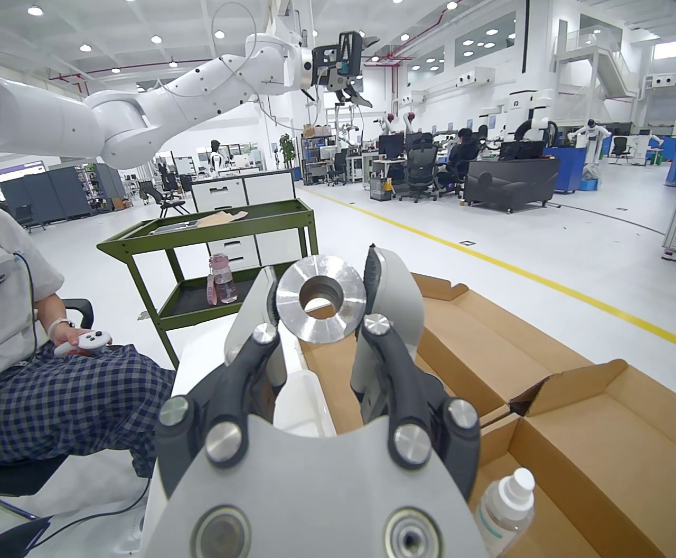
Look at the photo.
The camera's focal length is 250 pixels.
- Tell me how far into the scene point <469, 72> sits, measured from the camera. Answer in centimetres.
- Point <469, 72> sits 552.9 centimetres from the camera.
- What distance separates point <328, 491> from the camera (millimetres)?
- The z-distance from the camera to point <328, 491> is 50 millimetres.
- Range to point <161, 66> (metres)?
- From the viewpoint of this photo, point <161, 66> is 5.875 metres away.
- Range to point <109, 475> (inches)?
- From the viewpoint of this photo, point <109, 475> is 33.7 inches away.
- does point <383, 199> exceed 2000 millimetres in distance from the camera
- yes
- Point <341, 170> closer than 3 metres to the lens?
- no
